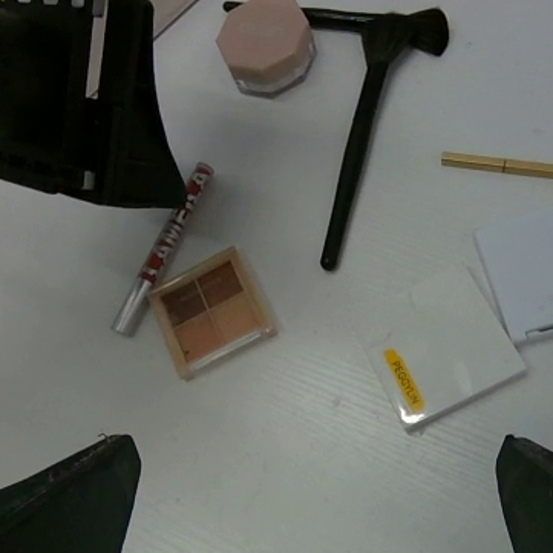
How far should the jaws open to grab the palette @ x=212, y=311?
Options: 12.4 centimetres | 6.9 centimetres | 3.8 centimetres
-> 6.9 centimetres
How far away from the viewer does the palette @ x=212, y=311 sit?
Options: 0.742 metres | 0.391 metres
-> 0.391 metres
